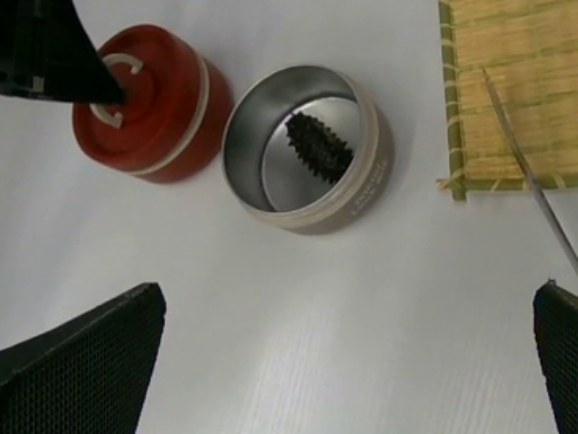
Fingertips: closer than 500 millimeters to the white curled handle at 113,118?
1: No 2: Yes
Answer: 2
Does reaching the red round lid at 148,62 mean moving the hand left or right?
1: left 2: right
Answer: 1
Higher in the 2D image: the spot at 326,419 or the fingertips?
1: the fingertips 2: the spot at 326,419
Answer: 1
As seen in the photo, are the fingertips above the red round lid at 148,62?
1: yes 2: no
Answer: 2
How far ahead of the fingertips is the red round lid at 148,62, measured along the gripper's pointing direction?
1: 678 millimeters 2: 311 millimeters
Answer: 2
